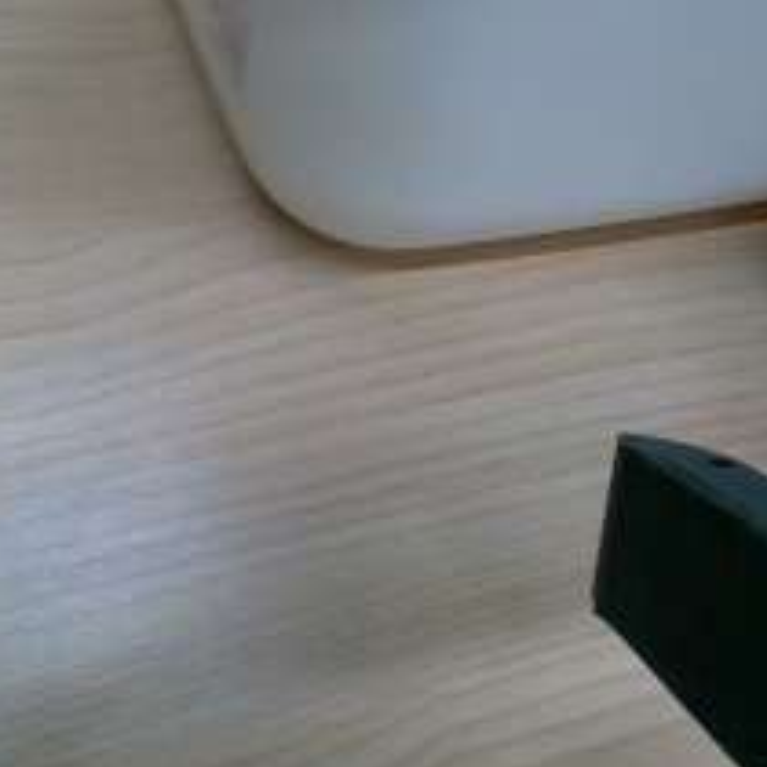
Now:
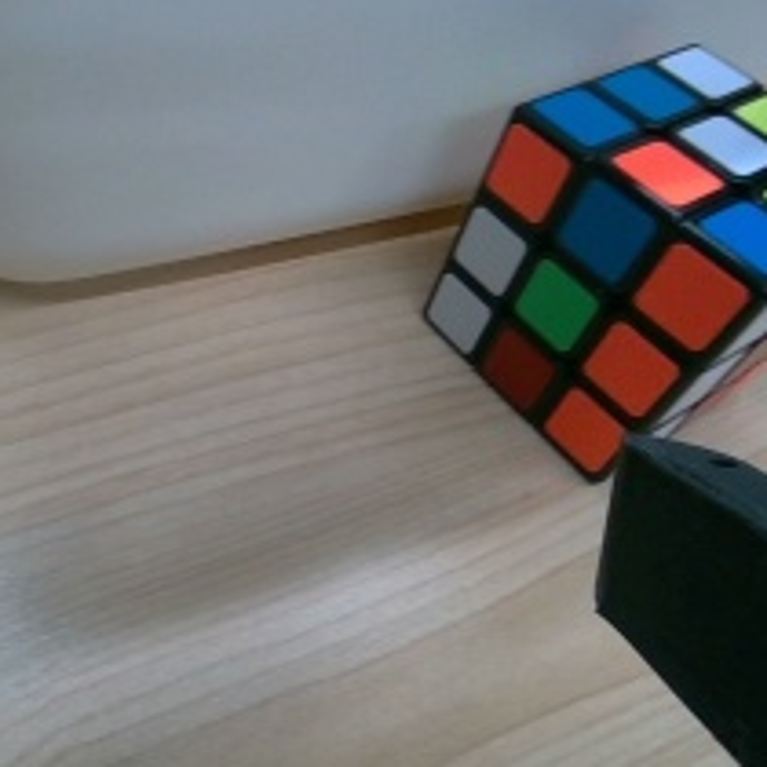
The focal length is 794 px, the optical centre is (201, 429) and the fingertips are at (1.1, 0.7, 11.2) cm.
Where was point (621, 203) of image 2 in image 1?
out of view
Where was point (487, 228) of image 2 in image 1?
out of view
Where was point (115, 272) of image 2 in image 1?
[461, 243]
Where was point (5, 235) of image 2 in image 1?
[365, 202]
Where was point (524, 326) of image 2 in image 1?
out of view
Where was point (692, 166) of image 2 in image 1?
out of view
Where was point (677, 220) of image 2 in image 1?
out of view
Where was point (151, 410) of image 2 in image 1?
[503, 397]
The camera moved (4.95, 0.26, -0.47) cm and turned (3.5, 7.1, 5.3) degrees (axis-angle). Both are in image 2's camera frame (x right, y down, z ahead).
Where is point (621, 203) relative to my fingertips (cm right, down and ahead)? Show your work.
In image 1: out of view, so can't triangulate
Depth ≈ 13.5 cm
Right of the camera = (x − centre x) × depth / focal length = (621 − 201) × 13.5 / 794 = 7.1 cm
Down from the camera = (y − centre y) × depth / focal length = (203 − 429) × 13.5 / 794 = -3.8 cm
Offset = (right, down, depth) − fingertips = (7.1, -3.8, 13.5) − (1.1, 0.7, 11.2) = (6.0, -4.5, 2.3) cm
Is that point where the fingertips would close? no
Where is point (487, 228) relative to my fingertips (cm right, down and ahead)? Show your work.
In image 1: out of view, so can't triangulate
Depth ≈ 16.1 cm
Right of the camera = (x − centre x) × depth / focal length = (487 − 201) × 16.1 / 794 = 5.8 cm
Down from the camera = (y − centre y) × depth / focal length = (228 − 429) × 16.1 / 794 = -4.1 cm
Offset = (right, down, depth) − fingertips = (5.8, -4.1, 16.1) − (1.1, 0.7, 11.2) = (4.7, -4.8, 4.9) cm
Is that point where the fingertips would close? no
